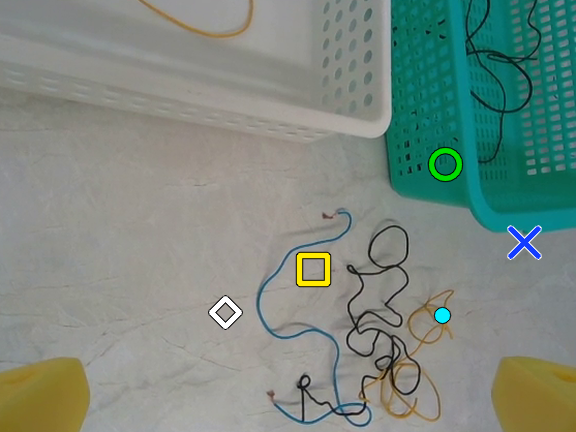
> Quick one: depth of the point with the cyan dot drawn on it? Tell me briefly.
That's 38.5 cm.
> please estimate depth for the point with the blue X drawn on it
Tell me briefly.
It's about 46.4 cm away.
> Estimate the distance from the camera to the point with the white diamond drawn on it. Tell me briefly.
The depth is 27.7 cm.
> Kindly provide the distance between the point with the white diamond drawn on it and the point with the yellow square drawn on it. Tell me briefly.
Straight line: 7.8 cm.
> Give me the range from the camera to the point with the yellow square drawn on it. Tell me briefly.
It's roughly 31.7 cm from the lens.
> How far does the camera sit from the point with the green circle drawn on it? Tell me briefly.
28.7 cm from the camera.
